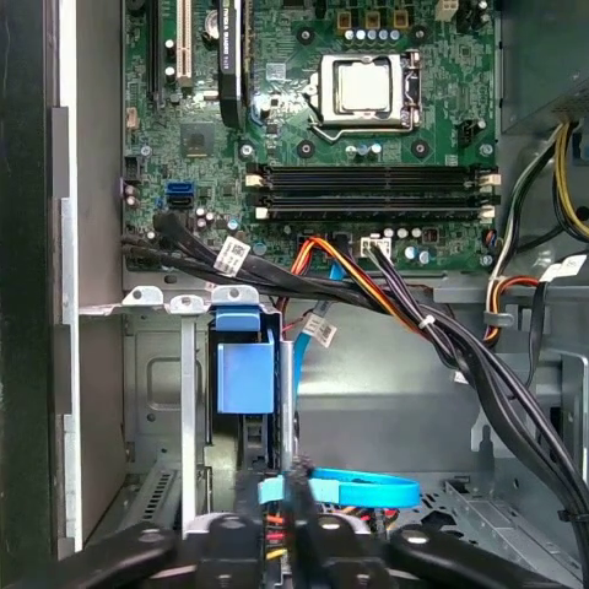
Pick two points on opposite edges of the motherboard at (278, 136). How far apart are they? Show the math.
Physical span ≈ 24.3 cm
Opposite edges: (125, 136), (495, 136)
Span in the image = 495 − 125 = 370 px
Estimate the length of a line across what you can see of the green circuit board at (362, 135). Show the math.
Physical span ≈ 24.2 cm
Opposite edges: (127, 134), (495, 136)
Span in the image = √((495 − 127)² + (136 − 134)²) = 368 px
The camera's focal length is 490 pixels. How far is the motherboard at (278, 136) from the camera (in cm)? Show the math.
Distance from the camera = focal length × physical span ÷ span in the image = 490 × 24.3 ÷ 370 = 32.2 cm
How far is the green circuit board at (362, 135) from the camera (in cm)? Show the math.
Distance from the camera = focal length × physical span ÷ span in the image = 490 × 24.2 ÷ 368 = 32.2 cm
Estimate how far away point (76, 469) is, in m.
0.17
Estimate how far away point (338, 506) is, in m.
0.17
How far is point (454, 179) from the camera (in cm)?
31.0
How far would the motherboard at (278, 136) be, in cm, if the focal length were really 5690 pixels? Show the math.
Distance from the camera = focal length × physical span ÷ span in the image = 5690 × 24.3 ÷ 370 = 373.7 cm
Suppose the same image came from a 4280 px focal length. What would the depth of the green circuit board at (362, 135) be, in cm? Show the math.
Distance from the camera = focal length × physical span ÷ span in the image = 4280 × 24.2 ÷ 368 = 281.5 cm
